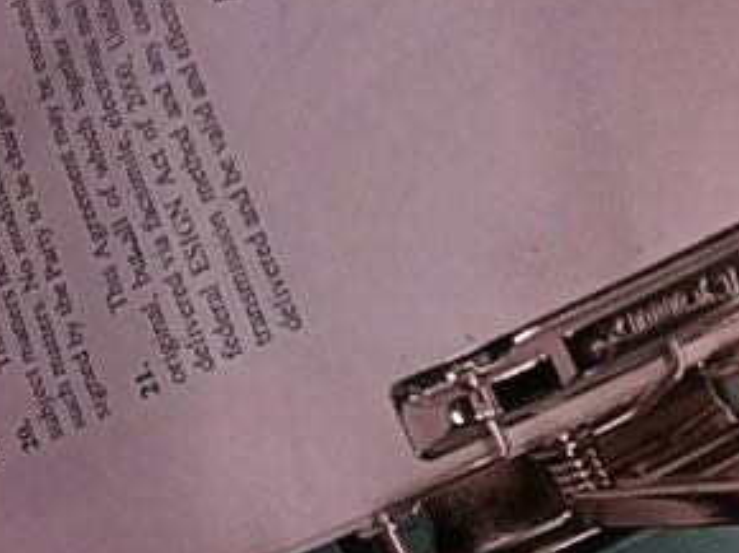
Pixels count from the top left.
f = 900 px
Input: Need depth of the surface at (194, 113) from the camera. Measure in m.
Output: 0.125 m
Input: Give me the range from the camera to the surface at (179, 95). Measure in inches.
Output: 4.9 in
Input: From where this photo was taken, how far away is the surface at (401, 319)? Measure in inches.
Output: 4.7 in
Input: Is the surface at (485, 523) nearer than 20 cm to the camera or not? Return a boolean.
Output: true
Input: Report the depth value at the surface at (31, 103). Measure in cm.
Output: 13.0 cm
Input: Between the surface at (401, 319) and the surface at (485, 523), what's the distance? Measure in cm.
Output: 2.9 cm
